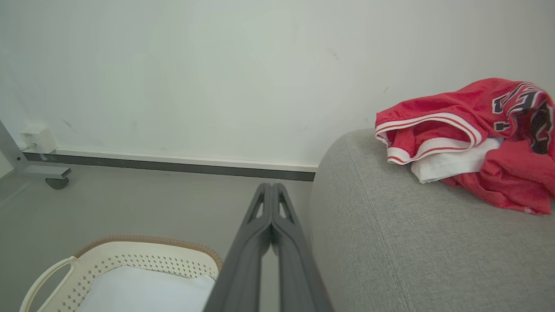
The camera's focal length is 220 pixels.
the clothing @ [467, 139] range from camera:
257 millimeters.
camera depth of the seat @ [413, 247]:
220 millimeters.
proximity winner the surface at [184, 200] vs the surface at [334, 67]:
The surface at [334, 67].
